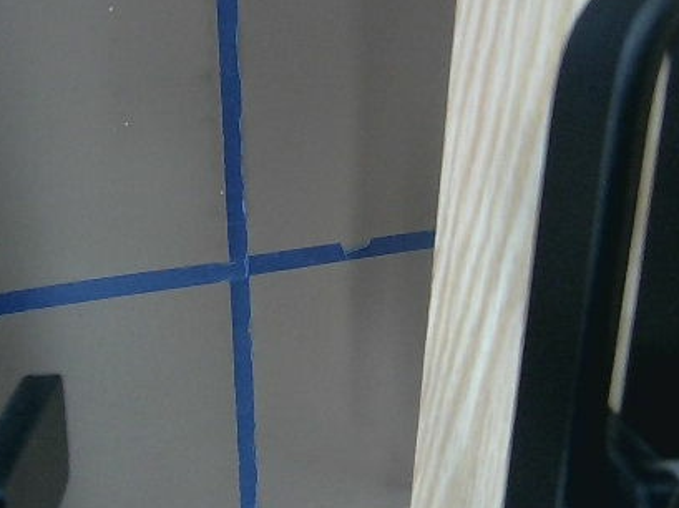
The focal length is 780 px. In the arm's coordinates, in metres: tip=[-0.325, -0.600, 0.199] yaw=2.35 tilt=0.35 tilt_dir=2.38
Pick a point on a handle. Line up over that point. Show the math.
Handle: at (586, 309)
Going straight down, the gripper lands at: (126, 213)
Error right in the image ≈ 0.027 m
Error up in the image ≈ 0.030 m, ignoring height (the point only appears below the landing spot because of the viewpoint)
Image right, in the arm's axes = (cos(yaw), sin(yaw)) = (cos(2.35), sin(2.35)) = (-0.703, 0.711)
Image up, in the arm's axes = (-sin(yaw), cos(yaw)) = (-0.711, -0.703)
Move = error right × image right + error up × image up = 0.027 × (-0.703, 0.711) + 0.030 × (-0.711, -0.703) = (-0.040, -0.002) m
New position = tip + move = (-0.325, -0.600) + (-0.040, -0.002) = (-0.365, -0.602) m
Length of the move = √((-0.040)² + (-0.002)²) = 0.040 m
Already lined up (within 0.02 m)? 0.040 ≥ 0.02, so no
